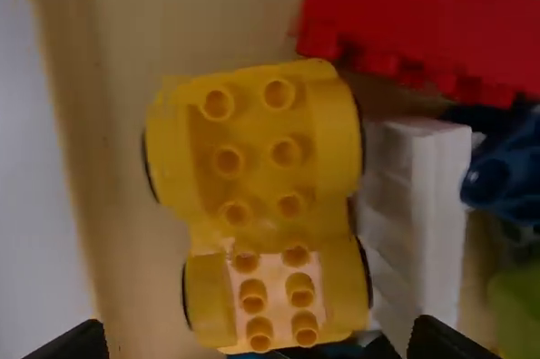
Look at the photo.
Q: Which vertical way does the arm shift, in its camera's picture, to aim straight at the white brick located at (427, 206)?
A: up
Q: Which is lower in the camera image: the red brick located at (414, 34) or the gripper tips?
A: the gripper tips
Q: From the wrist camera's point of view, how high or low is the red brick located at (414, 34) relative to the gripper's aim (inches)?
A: up by 3
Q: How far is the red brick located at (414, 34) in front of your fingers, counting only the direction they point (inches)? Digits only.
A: 1
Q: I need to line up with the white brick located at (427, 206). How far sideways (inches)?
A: right by 2
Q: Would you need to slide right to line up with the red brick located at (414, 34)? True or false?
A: true
